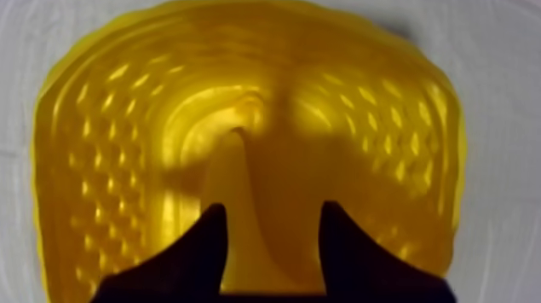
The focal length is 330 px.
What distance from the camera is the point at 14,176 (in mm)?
209

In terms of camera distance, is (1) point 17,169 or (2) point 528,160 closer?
(1) point 17,169

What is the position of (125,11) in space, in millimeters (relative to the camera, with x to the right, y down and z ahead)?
(-105, -100, 206)

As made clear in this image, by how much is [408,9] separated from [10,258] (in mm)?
386

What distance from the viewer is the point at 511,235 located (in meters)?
0.234

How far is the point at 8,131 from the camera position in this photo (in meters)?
0.206

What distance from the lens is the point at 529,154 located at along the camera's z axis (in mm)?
230

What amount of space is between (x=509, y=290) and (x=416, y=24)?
0.862 ft

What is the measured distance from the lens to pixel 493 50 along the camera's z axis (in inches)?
8.75

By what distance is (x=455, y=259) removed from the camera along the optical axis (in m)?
0.232

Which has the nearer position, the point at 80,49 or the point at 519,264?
the point at 80,49

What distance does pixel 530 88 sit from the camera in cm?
22.6

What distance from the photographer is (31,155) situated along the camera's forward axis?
20.6cm

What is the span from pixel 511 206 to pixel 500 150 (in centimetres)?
5.4

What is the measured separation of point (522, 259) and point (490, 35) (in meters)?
0.210

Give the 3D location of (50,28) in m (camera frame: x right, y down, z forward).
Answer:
(-0.172, -0.095, 0.203)

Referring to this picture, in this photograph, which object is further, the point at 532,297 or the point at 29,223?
the point at 532,297
